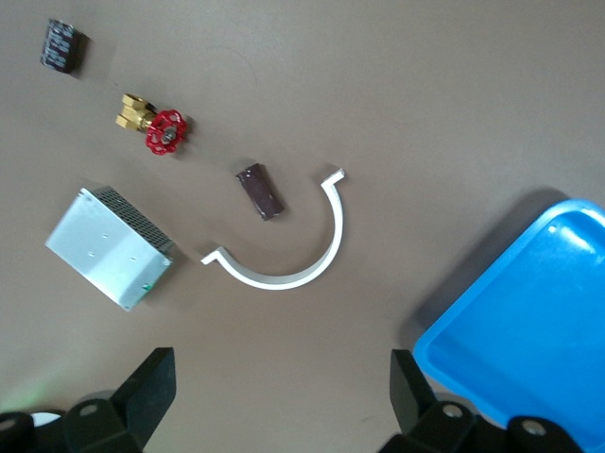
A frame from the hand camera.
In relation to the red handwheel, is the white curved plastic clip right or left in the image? right
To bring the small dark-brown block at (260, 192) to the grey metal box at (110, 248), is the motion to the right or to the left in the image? left
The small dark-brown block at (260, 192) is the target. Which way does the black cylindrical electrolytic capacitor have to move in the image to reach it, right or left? right
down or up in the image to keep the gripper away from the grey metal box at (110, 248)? down
